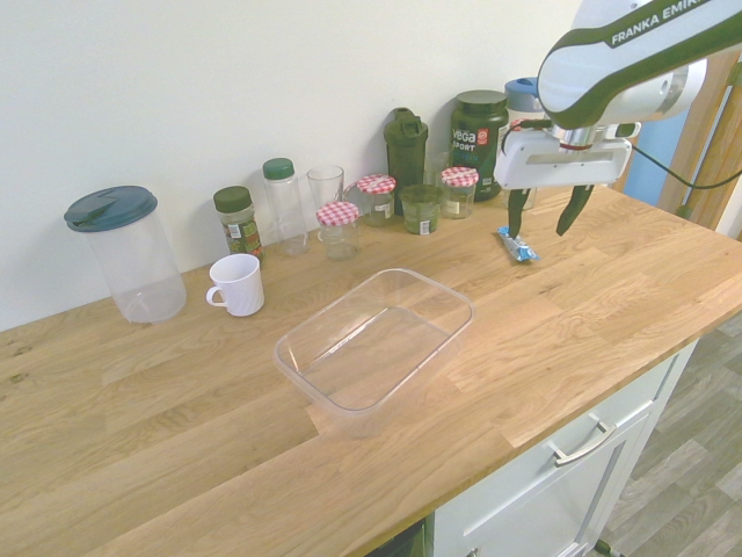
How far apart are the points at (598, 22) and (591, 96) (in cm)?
14.5
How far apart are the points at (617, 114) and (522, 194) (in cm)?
20.4
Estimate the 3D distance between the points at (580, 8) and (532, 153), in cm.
17.6
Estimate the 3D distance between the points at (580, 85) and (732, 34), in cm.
13.0
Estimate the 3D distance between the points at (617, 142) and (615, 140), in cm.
0.4
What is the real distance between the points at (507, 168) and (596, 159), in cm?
13.9
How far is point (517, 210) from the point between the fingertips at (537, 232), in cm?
7.6
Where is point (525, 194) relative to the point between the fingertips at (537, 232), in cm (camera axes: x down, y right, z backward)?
-5.1, -4.2, 6.7
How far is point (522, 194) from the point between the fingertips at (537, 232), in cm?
9.8
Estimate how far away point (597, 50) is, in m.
0.44
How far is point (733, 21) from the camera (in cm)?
33.8
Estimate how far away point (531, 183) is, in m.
0.66
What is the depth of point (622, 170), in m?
0.68
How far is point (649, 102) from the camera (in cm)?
48.2
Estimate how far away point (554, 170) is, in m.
0.66
